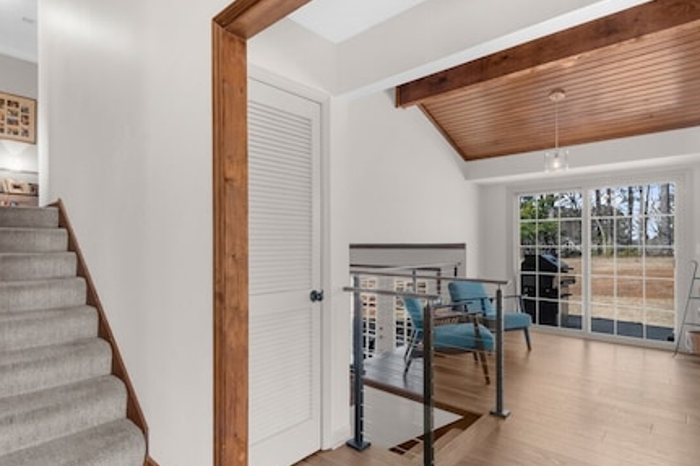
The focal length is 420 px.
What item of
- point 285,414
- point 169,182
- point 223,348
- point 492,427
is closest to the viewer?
point 223,348

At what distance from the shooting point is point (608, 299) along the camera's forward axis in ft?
19.3

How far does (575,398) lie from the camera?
3.61 metres

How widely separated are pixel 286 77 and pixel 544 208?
526 cm

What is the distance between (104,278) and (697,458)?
12.2 ft

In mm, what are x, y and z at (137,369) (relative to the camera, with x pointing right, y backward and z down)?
(-1166, -2162, 746)

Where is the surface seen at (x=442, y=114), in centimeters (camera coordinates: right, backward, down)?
(117, -576, -154)

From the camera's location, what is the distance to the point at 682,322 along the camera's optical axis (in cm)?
536

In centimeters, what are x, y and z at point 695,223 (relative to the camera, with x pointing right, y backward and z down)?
(399, -538, -9)

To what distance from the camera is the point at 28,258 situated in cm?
259

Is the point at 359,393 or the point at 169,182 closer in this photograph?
the point at 169,182

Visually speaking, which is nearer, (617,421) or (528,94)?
(617,421)

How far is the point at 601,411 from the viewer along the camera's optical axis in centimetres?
336

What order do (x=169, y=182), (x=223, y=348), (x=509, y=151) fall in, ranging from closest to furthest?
(x=223, y=348), (x=169, y=182), (x=509, y=151)

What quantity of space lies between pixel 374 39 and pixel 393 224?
2.62 m

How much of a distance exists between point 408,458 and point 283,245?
1.45 m

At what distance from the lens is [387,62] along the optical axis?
2.56 metres

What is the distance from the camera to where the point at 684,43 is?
390 centimetres

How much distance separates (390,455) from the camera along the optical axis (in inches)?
97.8

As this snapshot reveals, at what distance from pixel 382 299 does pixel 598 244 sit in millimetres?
3165

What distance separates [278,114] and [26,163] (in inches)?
190

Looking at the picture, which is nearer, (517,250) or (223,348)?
(223,348)

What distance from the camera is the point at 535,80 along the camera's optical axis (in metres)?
4.75
